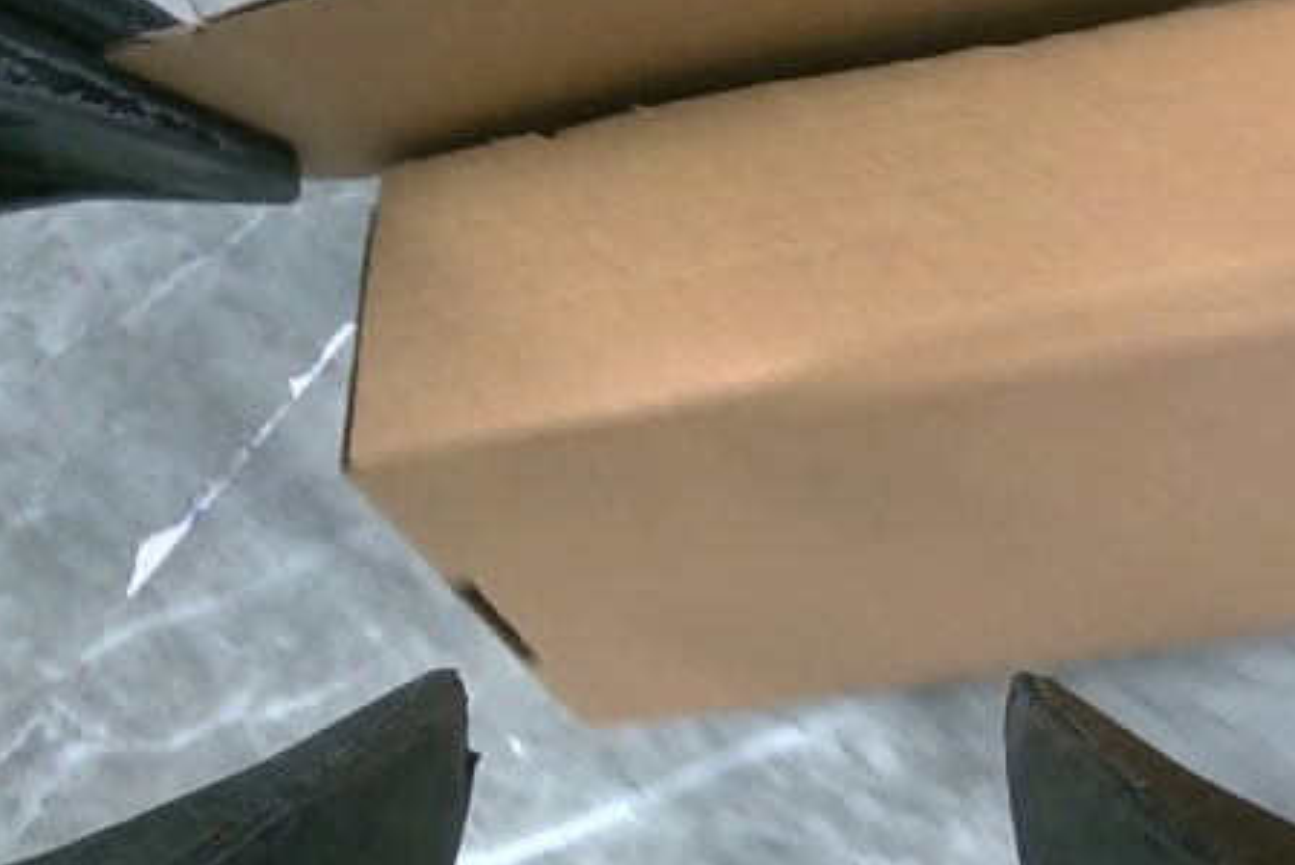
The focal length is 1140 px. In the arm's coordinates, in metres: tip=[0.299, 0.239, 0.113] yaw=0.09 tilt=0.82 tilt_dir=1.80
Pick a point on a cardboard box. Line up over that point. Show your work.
Cardboard box: at (1128, 319)
Going straight down, the gripper lands at: (785, 651)
Offset right in the image ≈ 0.048 m
Offset up in the image ≈ 0.047 m
Image right, in the arm's axes = (cos(yaw), sin(yaw)) = (cos(0.09), sin(0.09)) = (0.996, 0.090)
Image up, in the arm's axes = (-sin(yaw), cos(yaw)) = (-0.090, 0.996)
Move = offset right × image right + offset up × image up = 0.048 × (0.996, 0.090) + 0.047 × (-0.090, 0.996) = (0.044, 0.051) m
New position = tip + move = (0.299, 0.239) + (0.044, 0.051) = (0.343, 0.290) m
Length of the move = √(0.044² + 0.051²) = 0.067 m
Lined up already (within 0.02 m)? 0.067 ≥ 0.02, so no
